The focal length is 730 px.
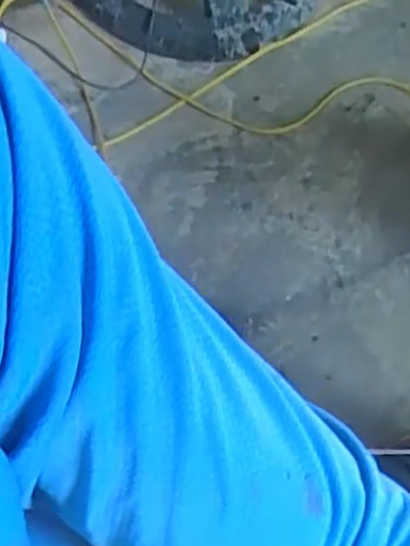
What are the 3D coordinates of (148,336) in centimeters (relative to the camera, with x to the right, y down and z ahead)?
(-1.7, 1.9, 21.9)

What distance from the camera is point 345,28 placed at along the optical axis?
1358mm

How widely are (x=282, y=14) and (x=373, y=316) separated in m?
0.586

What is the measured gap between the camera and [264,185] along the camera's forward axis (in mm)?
1219

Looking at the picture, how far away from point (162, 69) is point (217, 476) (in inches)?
46.61

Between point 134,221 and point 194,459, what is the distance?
0.074 meters

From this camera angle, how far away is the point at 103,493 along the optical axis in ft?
0.699

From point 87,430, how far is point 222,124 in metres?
1.126

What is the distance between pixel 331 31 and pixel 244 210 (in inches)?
15.69

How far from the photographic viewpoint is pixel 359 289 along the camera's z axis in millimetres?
1136

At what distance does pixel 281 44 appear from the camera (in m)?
1.352

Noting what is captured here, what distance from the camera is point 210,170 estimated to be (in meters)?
1.243

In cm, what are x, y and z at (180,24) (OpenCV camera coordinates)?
(-4.1, -42.4, 134.2)

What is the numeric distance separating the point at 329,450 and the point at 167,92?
1.117 metres

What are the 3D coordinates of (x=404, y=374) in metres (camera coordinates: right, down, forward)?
(0.299, 0.152, 1.076)

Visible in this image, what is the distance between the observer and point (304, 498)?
247mm

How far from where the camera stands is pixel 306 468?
25.2 cm

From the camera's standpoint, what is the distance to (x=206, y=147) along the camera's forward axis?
128.5cm
